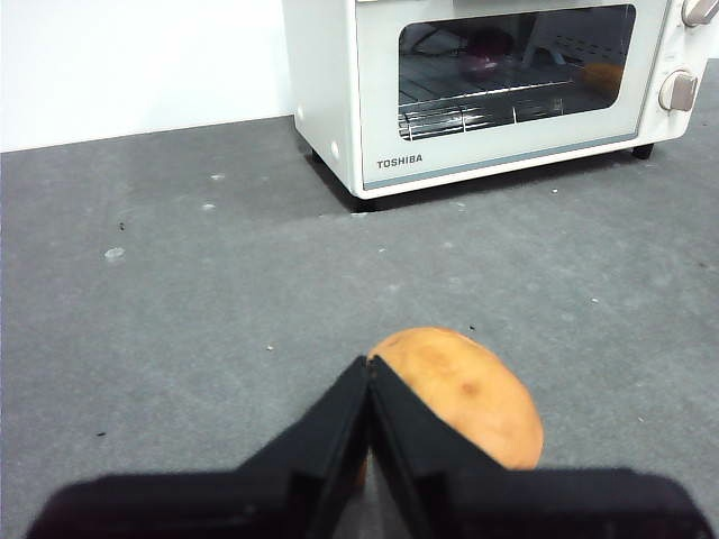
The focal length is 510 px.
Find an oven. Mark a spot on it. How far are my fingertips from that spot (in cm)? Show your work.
Where the fingertips would meet: at (371, 392), depth ≈ 12.3 cm
Oven: at (494, 84), depth ≈ 43.4 cm
Ahead = object depth - fingertip depth = 43.4 - 12.3 = 31.1 cm
Right of the fingertips ≈ 10.7 cm
Down from the fingertips ≈ -18.7 cm
Straight-line distance = √(ahead² + right² + down²) = √(31.1² + 10.7² + (-18.7)²) = 37.8 cm
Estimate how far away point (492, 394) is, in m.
0.20
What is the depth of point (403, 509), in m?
0.08
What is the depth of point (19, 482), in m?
0.24
